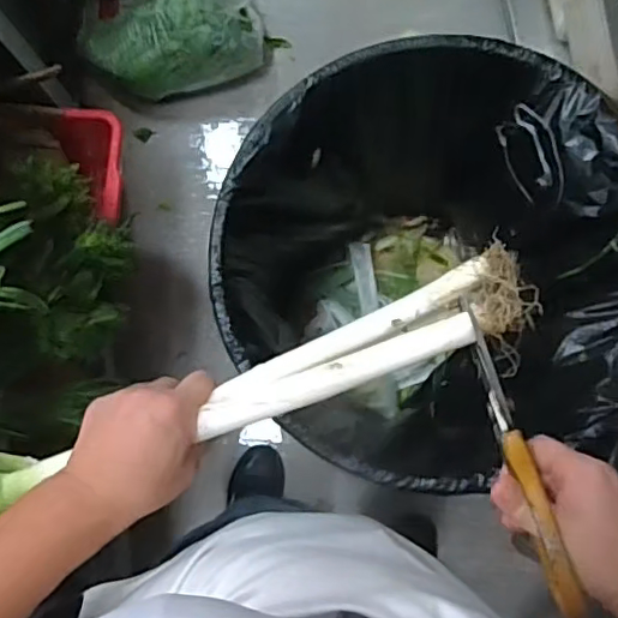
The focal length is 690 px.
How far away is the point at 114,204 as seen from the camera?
3.972 ft

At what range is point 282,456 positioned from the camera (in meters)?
1.47

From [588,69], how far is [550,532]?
963mm

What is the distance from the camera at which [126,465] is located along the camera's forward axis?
17.17 inches

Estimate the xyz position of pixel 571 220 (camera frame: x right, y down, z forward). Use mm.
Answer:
(300, -100, 792)

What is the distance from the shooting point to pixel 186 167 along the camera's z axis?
5.246ft

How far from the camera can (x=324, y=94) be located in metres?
0.78

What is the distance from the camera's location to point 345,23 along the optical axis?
1.64 meters

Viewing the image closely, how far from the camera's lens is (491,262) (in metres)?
0.44

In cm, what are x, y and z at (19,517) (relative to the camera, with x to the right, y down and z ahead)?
(-17.5, 12.7, 41.5)

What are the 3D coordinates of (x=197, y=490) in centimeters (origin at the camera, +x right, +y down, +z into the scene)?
(-23.3, 38.1, 143.3)

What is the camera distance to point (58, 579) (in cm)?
40.7

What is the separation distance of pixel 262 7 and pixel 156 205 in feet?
1.73

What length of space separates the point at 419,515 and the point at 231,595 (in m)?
1.10

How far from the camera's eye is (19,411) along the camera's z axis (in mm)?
1021

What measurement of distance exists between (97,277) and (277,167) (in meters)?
0.35
